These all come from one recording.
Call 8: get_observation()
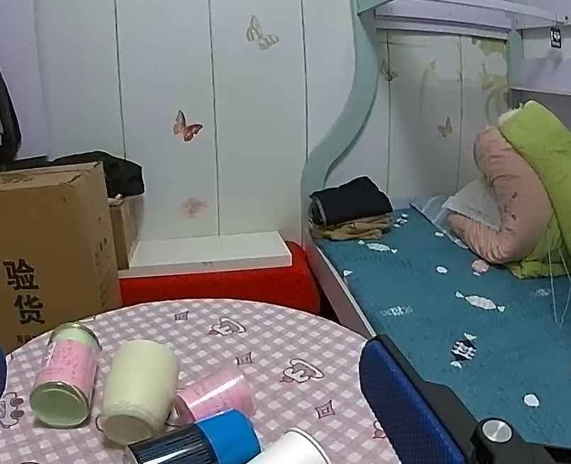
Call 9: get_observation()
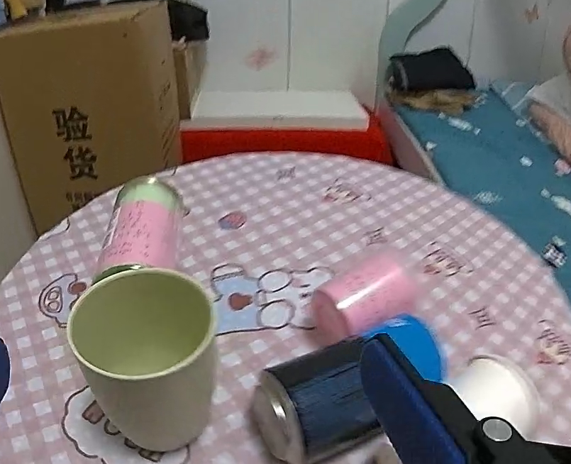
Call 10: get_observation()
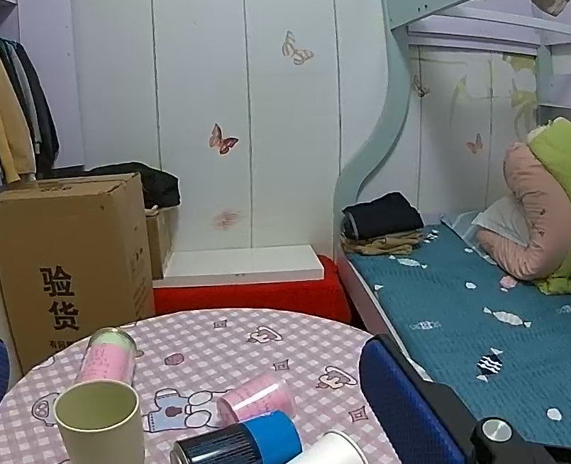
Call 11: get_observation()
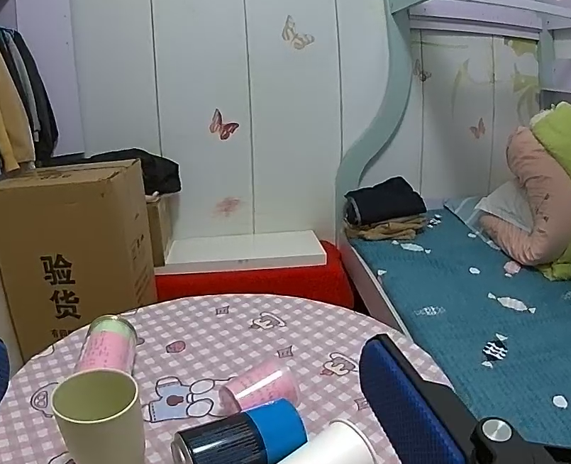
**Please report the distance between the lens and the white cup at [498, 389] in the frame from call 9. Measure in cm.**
approximately 23 cm

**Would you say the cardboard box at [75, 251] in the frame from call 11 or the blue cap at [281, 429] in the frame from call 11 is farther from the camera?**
the cardboard box

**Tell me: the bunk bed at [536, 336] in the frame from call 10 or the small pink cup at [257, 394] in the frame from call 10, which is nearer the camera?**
the small pink cup

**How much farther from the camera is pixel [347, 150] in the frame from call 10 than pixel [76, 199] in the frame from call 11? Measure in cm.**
82 cm

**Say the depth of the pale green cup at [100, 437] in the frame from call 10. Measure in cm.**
approximately 31 cm

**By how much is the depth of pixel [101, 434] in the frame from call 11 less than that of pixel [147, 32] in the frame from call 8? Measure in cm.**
132 cm

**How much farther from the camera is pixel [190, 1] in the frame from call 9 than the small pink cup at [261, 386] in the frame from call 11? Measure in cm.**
107 cm

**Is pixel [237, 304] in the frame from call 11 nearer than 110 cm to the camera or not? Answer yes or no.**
yes

